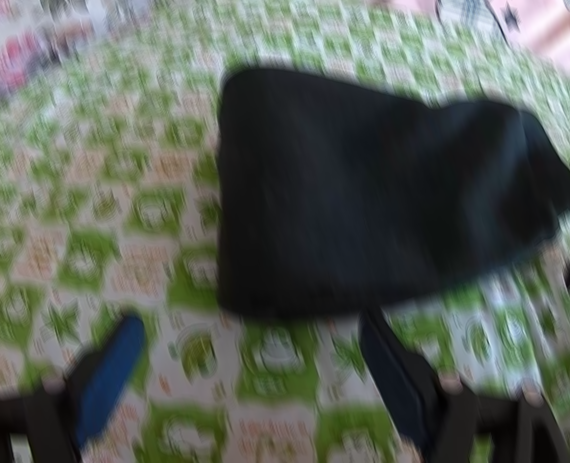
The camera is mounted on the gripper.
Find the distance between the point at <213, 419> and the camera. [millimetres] About 127 mm.
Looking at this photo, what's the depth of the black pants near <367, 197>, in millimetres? About 155 mm.
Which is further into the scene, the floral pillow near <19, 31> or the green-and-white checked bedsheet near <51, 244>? The floral pillow.
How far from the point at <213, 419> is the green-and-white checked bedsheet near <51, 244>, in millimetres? About 160 mm.
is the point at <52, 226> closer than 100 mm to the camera No.
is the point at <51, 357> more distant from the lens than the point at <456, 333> No.
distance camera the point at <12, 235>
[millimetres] About 177 mm.
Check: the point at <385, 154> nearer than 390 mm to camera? Yes.
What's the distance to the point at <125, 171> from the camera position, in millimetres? About 228 mm.
